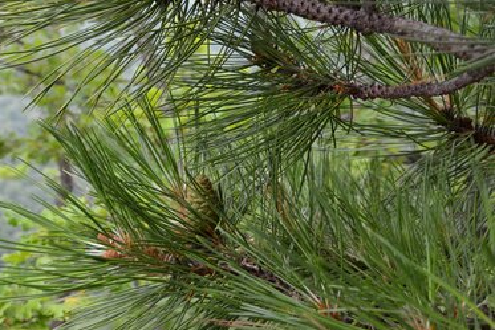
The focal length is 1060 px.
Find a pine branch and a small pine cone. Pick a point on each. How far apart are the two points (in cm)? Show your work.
Pine branch: at (417, 86), depth ~ 119.3 cm
Small pine cone: at (202, 206), depth ~ 127.2 cm
Gap in the image plane ~ 27.6 cm
Depth gap = 127.2 - 119.3 = 7.9 cm
Total distance = sqrt(gap in the image plane**2 + depth gap**2) = sqrt(27.6**2 + 7.9**2) = 28.7 cm
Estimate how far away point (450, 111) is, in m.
1.379
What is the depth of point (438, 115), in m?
1.382
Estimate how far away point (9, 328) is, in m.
2.099
